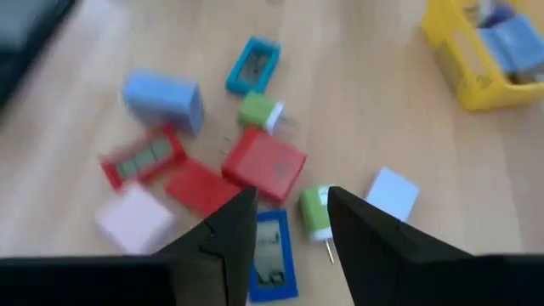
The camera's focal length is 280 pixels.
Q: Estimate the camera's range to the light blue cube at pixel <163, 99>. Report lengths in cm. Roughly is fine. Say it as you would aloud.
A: twenty-one centimetres
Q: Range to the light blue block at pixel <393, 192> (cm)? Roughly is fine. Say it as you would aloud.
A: twenty-two centimetres
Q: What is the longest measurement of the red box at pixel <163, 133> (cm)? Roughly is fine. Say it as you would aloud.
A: six centimetres
